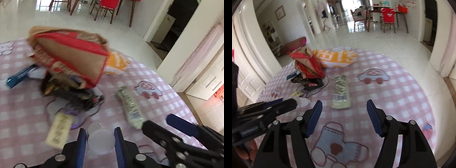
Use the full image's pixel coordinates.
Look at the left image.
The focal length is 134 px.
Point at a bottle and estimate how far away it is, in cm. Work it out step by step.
Position in the image: (100, 141)
Edge pixels: (88, 139), (114, 138)
Size in the image = sqrt((114 - 88)^2 + (139 - 138)^2) = 26 px
Real size: about 2.2 cm
Depth = focal length * real size / size in the image = 134 * 2.2 / 26 = 11.3 cm
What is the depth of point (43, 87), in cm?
16.2
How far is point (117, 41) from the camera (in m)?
1.978
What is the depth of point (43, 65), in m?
0.151
